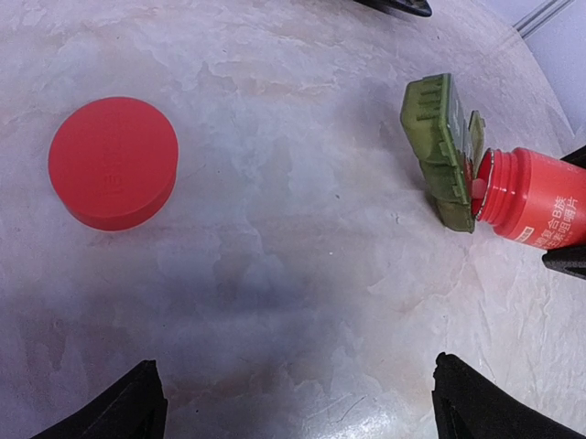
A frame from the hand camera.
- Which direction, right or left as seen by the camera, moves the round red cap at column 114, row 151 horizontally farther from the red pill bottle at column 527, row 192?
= left
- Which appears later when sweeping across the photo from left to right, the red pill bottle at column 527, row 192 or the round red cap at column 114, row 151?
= the red pill bottle
